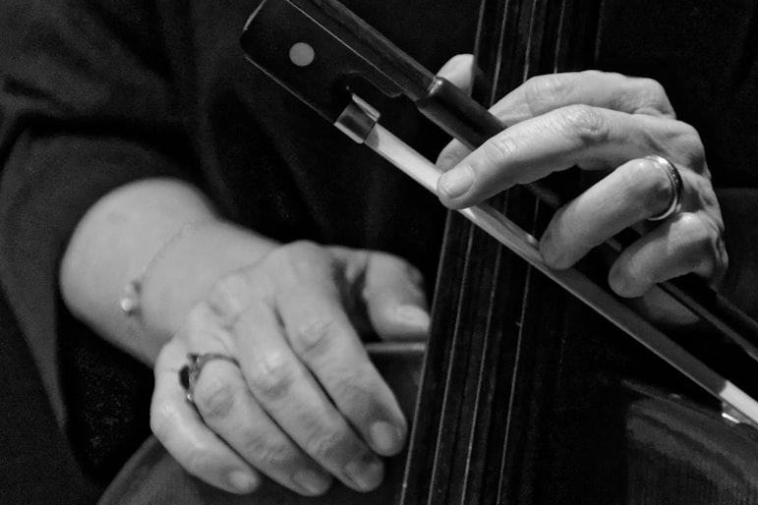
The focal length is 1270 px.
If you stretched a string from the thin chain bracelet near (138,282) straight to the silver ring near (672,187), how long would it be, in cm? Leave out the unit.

25.6

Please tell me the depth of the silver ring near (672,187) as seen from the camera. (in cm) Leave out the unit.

41.6

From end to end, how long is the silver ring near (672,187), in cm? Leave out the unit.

2.0

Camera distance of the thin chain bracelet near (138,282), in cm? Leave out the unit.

55.2

